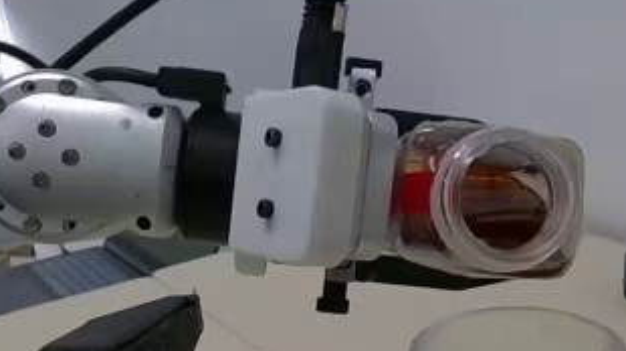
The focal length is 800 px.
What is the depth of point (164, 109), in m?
0.258
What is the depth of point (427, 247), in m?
0.237
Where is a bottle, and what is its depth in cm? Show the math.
Position in the image: (485, 194)
Edges: (395, 189), (583, 214)
Span in pixels = sqrt((583 - 395)^2 + (214 - 189)^2) = 190 px
Actual span: about 5.5 cm
Distance = focal length * actual span / span in pixels = 800 * 5.5 / 190 = 23.2 cm
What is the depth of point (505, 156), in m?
0.225
